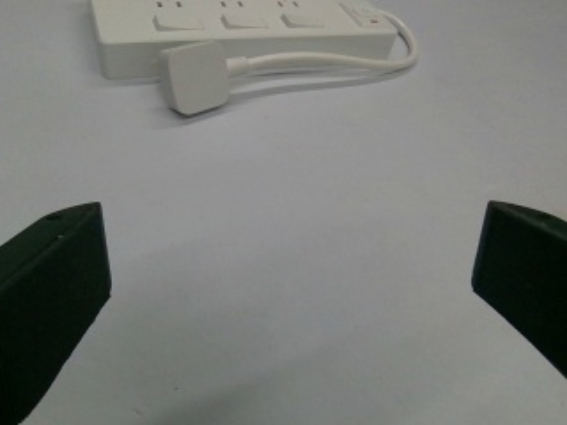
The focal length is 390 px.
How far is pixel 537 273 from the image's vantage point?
0.082 metres

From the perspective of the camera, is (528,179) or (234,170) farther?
(528,179)

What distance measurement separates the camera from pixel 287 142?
228mm

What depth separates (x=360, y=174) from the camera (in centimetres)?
22.3

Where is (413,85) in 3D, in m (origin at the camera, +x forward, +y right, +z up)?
(0.292, 0.097, 0.095)

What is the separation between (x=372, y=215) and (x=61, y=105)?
0.601 ft

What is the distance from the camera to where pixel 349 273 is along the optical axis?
0.181 m

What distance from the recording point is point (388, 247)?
0.641 feet

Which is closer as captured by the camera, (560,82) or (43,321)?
(43,321)

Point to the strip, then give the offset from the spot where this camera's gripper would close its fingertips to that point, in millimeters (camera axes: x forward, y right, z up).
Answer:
(245, 27), offset (138, -30, 130)

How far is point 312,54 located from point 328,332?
18.0 cm

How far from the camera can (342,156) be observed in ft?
0.753

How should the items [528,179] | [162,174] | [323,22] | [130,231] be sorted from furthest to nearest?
[323,22] > [528,179] > [162,174] > [130,231]

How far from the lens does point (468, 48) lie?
35.2 centimetres

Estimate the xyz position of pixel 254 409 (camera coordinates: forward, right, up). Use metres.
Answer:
(0.137, -0.011, -0.071)

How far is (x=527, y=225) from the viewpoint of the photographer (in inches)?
3.28

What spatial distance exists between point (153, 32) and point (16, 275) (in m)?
0.209

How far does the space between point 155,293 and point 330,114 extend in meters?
0.161
